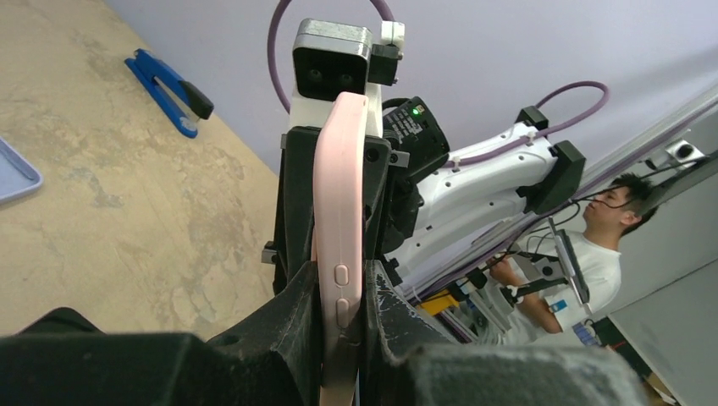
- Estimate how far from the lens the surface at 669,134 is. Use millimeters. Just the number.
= 690
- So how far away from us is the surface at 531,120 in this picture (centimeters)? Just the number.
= 42.6
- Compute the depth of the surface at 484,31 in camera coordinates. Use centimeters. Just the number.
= 64.3
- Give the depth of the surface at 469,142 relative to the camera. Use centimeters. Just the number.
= 72.8
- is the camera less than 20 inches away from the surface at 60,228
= yes
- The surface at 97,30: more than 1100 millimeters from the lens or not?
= no
